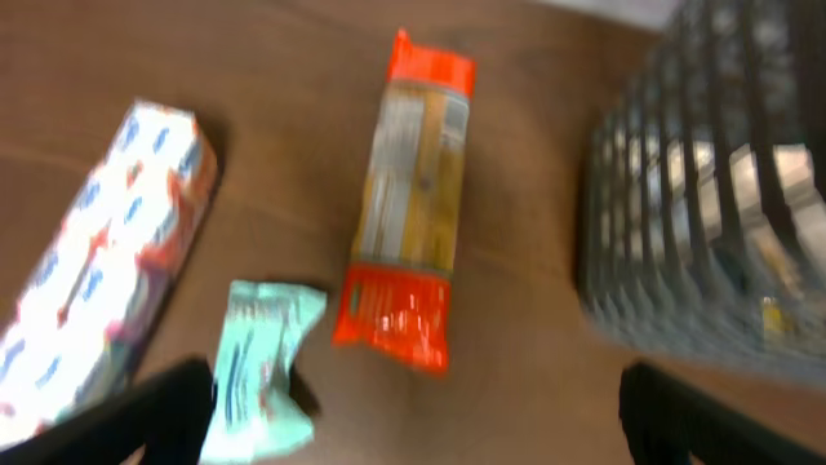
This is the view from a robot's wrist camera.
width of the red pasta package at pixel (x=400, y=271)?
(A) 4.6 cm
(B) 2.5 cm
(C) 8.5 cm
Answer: C
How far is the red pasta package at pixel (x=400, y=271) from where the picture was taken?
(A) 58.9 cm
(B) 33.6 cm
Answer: B
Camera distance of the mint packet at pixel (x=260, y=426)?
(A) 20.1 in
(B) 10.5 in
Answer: B
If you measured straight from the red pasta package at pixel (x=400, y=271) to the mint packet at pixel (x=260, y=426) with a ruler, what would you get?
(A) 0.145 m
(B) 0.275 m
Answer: A
